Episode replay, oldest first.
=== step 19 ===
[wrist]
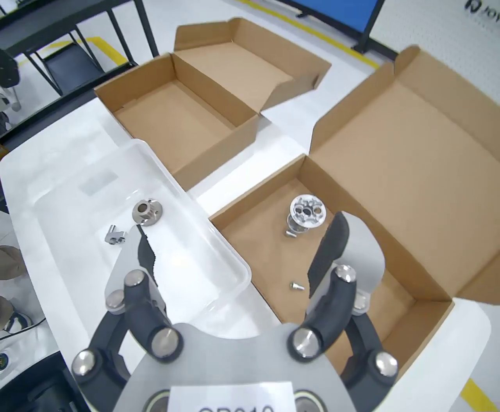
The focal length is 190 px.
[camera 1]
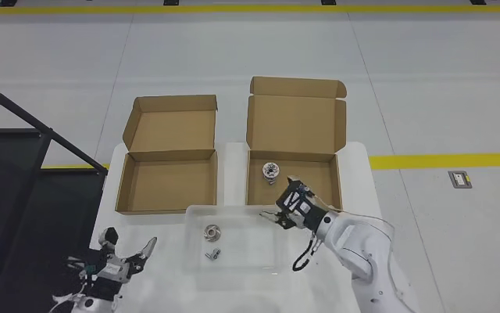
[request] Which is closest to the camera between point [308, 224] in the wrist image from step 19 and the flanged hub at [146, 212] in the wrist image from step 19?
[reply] point [308, 224] in the wrist image from step 19
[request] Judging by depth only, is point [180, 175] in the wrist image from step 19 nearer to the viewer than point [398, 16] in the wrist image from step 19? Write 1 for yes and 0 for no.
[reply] 1
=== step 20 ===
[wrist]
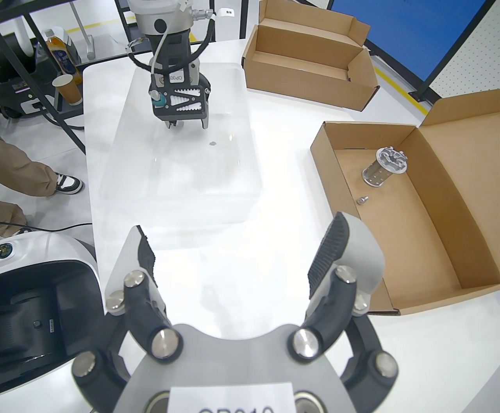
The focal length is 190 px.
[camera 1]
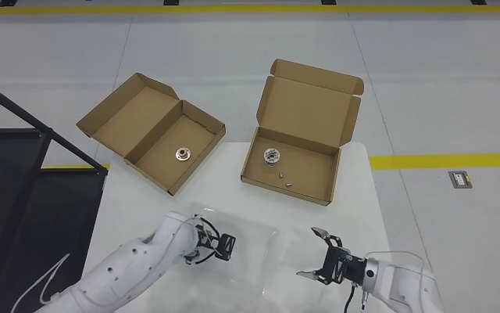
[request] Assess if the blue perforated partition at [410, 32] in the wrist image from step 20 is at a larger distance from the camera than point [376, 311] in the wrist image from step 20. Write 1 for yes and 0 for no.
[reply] 1
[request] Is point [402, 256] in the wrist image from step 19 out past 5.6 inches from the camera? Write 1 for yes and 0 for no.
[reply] 1
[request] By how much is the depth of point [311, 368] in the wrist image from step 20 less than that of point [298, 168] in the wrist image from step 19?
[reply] 11.8 inches
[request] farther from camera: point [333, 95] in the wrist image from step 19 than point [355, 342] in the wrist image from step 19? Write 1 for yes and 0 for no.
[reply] 1
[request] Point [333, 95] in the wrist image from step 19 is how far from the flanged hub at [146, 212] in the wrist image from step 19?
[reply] approx. 55.9 inches
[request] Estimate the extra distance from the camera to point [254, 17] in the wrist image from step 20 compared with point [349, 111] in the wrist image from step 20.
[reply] approx. 63.1 inches
